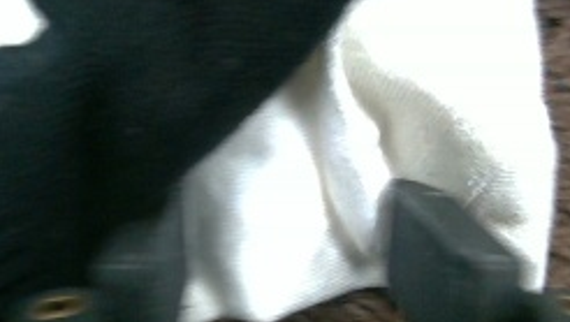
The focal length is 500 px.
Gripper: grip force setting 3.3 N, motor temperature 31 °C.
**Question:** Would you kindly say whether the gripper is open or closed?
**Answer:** It is open.

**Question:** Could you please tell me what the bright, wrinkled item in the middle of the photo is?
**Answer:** It is a piece of white cloth with a fine weave.

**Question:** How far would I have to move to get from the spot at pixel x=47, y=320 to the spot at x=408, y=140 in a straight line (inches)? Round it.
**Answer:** 3

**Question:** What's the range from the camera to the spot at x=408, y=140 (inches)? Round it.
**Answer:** 4

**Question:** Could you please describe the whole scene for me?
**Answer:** A creased white cloth lies on a brown surface, with the dark gripper fingers reaching in from the bottom edge. A large, blurry black item covers much of the left side. The view is close up and the white areas are very bright.

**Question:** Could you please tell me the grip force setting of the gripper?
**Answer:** The gripper's grip force setting is 3.3 N.

